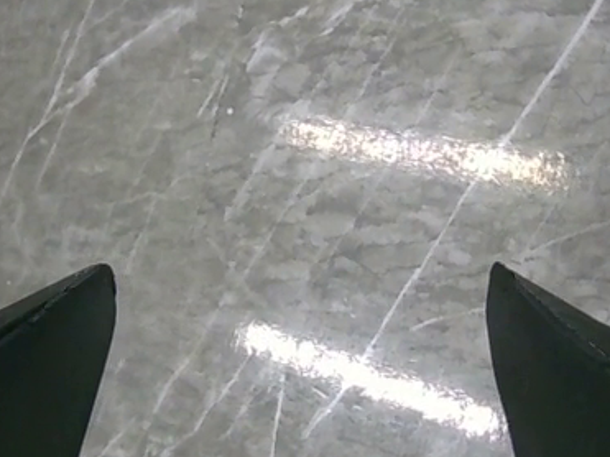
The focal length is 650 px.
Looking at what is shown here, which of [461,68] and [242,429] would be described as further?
[242,429]

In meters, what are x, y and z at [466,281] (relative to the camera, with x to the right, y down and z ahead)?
(0.070, 0.023, 0.279)

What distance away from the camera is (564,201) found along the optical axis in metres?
0.261

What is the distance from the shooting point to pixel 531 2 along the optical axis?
0.897 ft

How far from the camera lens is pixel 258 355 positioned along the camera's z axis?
33.2cm

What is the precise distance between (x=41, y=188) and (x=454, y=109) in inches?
11.16

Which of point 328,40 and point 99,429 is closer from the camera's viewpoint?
point 328,40

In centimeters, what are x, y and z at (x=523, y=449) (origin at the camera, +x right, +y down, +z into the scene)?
(4.1, 4.2, 12.3)

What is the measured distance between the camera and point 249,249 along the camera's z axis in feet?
1.117

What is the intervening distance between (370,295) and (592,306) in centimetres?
9.7

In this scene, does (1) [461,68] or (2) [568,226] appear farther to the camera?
(1) [461,68]

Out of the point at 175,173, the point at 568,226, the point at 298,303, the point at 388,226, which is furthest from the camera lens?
the point at 175,173

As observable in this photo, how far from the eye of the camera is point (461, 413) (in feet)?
0.906

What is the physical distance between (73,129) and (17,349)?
0.344m

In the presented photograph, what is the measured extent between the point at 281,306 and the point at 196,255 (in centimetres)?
6.2

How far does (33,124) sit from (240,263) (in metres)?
0.203

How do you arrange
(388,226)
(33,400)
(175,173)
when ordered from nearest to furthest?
1. (33,400)
2. (388,226)
3. (175,173)

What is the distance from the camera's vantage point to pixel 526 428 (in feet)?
0.393

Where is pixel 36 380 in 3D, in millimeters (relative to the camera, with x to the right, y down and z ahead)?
(-46, 26, 112)

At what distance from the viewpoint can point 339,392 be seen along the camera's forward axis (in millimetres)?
307

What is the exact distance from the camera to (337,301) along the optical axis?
12.25 inches

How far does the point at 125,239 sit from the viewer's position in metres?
0.388
